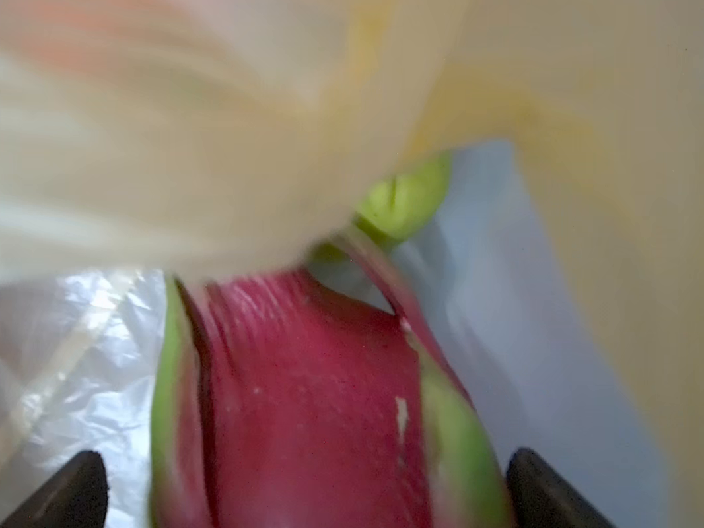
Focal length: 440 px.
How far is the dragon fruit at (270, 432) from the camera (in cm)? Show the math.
Real span ≈ 6.6 cm
Edge pixels: (151, 432), (485, 432)
Span in pixels = 485 - 151 = 334 px
Depth = focal length × real span / span in pixels = 440 × 6.6 / 334 = 8.7 cm
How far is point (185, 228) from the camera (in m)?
0.162
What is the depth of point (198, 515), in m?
0.083
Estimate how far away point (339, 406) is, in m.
0.088
